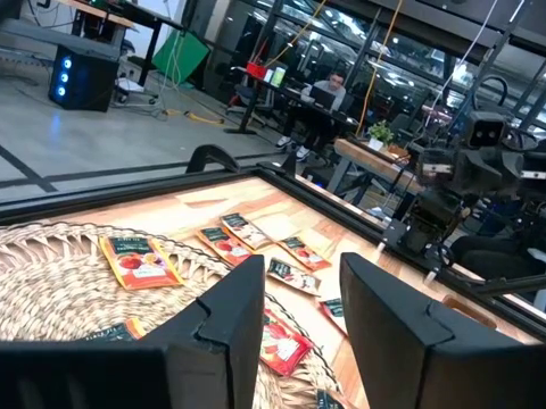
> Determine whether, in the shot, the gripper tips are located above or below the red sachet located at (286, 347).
Above.
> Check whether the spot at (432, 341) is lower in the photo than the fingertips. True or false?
True.
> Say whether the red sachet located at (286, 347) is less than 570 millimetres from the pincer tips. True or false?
True.
